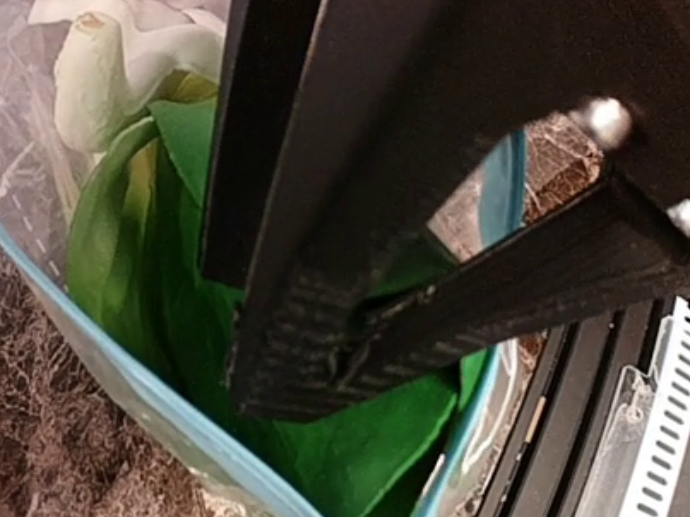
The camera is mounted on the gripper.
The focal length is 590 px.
<question>Let me check the distance from the spot at pixel column 204, row 125 to the spot at pixel column 437, row 93. I need it in inches. Number only.</question>
<answer>4.1</answer>
<question>How far are the spot at pixel column 356, row 189 and the spot at pixel column 2, row 259 from each other in inches? Number only.</question>
<answer>12.3</answer>
<question>The spot at pixel column 437, row 93 is how far from the camera in inches? Number only.</question>
<answer>1.6</answer>
